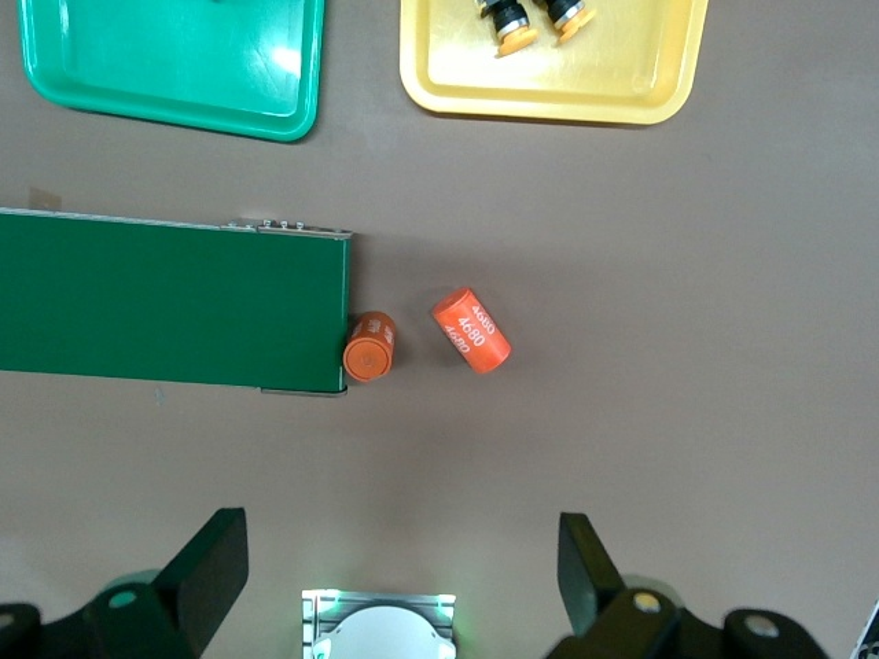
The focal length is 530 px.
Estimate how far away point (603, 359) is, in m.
0.588
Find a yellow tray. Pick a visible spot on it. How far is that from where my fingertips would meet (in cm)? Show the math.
Where the fingertips would meet: pixel (408, 525), depth ≈ 16.4 cm
Yellow tray: pixel (604, 89), depth ≈ 50.2 cm
Ahead = object depth - fingertip depth = 50.2 - 16.4 = 33.8 cm
Right of the fingertips ≈ 16.5 cm
Down from the fingertips ≈ -29.0 cm
Straight-line distance = √(ahead² + right² + down²) = √(33.8² + 16.5² + (-29.0)²) = 47.5 cm
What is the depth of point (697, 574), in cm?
68.7
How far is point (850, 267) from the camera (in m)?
0.561
